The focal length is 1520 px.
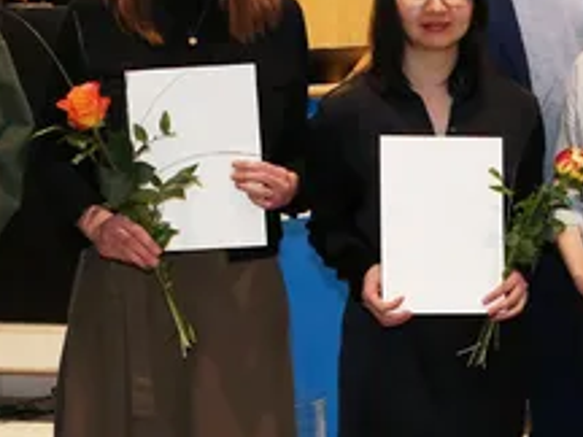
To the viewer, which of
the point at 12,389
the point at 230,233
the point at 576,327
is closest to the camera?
the point at 230,233

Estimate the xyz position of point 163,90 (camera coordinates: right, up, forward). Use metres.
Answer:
(-0.21, 0.21, 2.55)

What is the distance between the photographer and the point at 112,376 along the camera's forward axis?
107 inches

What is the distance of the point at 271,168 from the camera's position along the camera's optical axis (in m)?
2.57

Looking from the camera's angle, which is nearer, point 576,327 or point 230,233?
point 230,233

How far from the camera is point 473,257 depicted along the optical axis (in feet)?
8.29

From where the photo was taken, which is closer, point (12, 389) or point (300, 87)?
point (300, 87)

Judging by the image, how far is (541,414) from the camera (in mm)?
3204

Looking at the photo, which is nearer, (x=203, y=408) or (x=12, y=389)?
(x=203, y=408)

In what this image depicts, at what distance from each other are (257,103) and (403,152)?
27cm

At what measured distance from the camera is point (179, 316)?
2.58 metres

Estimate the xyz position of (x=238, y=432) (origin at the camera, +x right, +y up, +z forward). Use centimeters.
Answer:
(-9, -37, 271)

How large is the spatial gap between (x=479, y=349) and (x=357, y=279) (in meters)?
0.25

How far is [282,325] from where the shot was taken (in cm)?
273

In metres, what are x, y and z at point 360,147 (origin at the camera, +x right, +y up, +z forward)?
(0.12, 0.12, 2.63)

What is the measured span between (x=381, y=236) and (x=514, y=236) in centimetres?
22

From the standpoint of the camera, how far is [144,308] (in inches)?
106

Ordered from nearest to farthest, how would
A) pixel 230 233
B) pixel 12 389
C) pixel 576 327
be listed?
pixel 230 233, pixel 576 327, pixel 12 389

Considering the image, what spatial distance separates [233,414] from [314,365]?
100cm

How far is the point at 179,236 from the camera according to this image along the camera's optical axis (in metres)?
2.59

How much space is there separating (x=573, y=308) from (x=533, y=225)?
0.63 metres

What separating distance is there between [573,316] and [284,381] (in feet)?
2.23

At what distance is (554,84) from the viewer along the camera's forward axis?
10.2 feet
